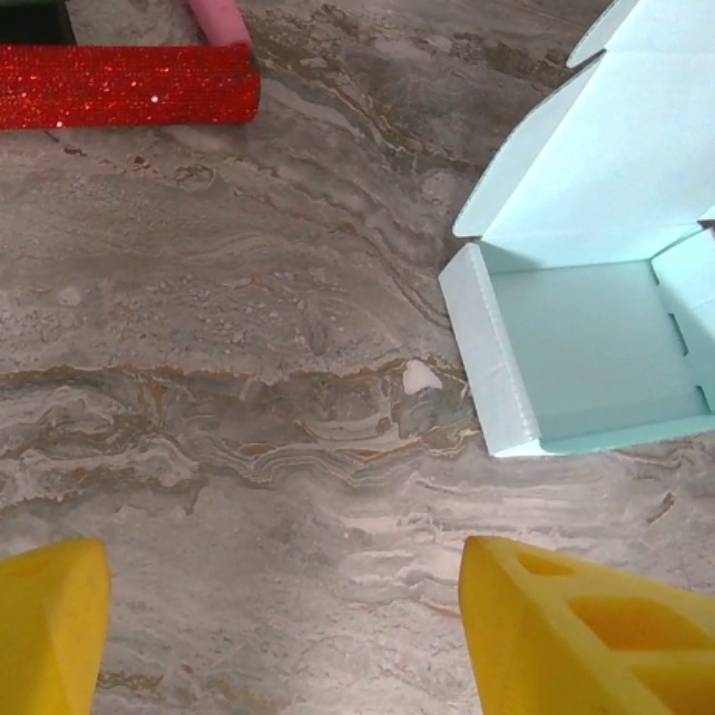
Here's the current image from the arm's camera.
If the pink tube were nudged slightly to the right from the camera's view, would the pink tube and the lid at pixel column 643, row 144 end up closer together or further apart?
Closer together.
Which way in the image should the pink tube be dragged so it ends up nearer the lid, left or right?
Right.
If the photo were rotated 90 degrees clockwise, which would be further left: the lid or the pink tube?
The lid.
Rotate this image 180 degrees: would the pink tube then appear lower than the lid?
Yes.
